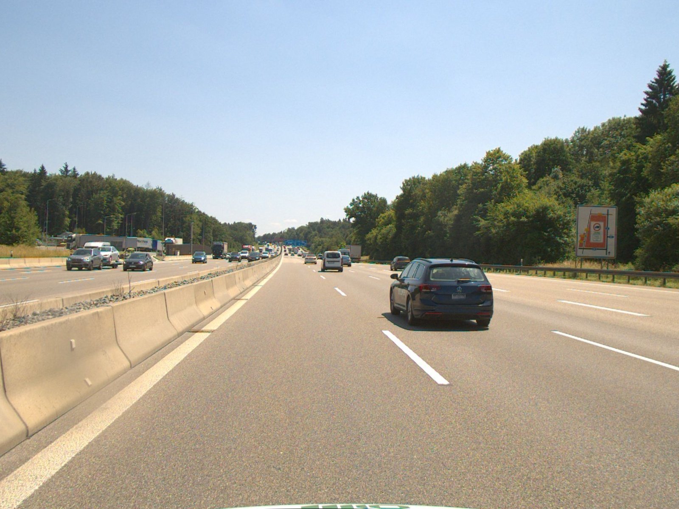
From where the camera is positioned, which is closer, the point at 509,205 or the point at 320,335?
the point at 320,335

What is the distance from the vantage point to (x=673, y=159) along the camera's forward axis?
194 ft

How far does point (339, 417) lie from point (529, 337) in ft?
25.0

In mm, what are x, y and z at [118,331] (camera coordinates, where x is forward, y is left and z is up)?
(9133, 2968, -993)

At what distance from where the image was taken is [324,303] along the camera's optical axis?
2184cm

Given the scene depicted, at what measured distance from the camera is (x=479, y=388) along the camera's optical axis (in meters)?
8.05

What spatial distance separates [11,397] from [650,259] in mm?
49745

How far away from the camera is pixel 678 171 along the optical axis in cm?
5883

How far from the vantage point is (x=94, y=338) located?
8.00 meters

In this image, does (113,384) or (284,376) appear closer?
(113,384)

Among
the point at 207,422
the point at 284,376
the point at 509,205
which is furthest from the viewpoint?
the point at 509,205

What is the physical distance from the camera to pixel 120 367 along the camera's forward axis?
8.50m

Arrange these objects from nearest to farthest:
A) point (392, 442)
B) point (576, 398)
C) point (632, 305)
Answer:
point (392, 442) → point (576, 398) → point (632, 305)

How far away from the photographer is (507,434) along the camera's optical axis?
602cm

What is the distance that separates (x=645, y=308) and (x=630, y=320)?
439 centimetres

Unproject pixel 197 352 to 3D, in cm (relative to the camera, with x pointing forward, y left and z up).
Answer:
(1069, 223, -147)

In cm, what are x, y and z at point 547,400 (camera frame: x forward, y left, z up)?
(754, -226, -151)

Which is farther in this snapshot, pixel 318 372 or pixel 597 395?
pixel 318 372

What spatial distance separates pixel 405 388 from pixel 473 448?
2.52 meters

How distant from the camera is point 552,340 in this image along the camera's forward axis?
12837 mm

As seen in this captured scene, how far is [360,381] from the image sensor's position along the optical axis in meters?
8.34

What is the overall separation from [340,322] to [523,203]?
6370 cm

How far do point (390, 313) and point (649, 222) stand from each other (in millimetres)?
37579
